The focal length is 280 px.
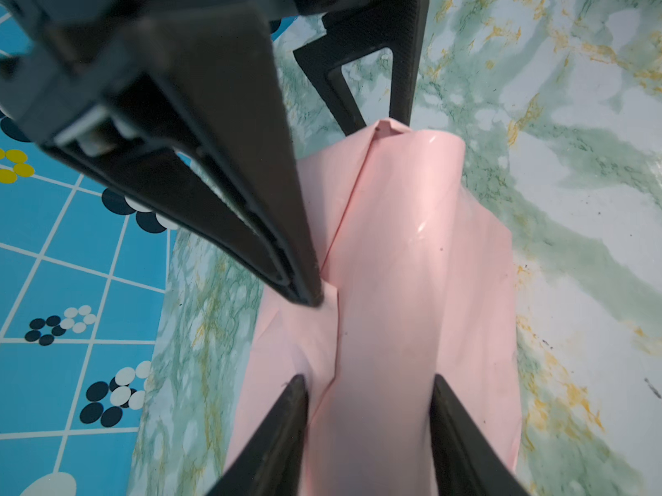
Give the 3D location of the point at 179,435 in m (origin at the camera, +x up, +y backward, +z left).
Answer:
(-0.218, -0.386, 0.186)

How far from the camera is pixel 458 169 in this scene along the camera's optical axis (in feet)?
0.284

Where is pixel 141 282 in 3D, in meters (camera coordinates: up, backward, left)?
(-0.056, -0.553, 0.338)

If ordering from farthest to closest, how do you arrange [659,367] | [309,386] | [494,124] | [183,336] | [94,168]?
[183,336] → [494,124] → [659,367] → [309,386] → [94,168]

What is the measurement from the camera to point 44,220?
0.483 metres

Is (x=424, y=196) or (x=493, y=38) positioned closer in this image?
(x=424, y=196)

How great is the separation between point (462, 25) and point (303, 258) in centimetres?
29.9

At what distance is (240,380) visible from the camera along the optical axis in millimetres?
335

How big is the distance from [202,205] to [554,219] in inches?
7.85

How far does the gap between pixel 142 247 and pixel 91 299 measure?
0.359ft

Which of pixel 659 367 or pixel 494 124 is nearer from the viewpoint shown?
pixel 659 367

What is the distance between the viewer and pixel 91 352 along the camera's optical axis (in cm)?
48.2

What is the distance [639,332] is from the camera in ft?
0.425

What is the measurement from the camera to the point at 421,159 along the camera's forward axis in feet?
0.279

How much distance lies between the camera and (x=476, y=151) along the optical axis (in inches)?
8.28

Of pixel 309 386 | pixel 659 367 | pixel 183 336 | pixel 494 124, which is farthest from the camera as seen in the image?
pixel 183 336

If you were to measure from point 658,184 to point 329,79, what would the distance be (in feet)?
0.626

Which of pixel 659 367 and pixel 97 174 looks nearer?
pixel 97 174

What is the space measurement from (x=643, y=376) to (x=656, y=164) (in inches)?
4.37

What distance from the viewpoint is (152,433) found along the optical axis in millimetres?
431

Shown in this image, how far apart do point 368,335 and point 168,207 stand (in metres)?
0.066

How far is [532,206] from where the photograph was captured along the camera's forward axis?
0.575ft

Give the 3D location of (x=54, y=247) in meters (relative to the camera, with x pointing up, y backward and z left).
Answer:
(0.003, -0.483, 0.421)
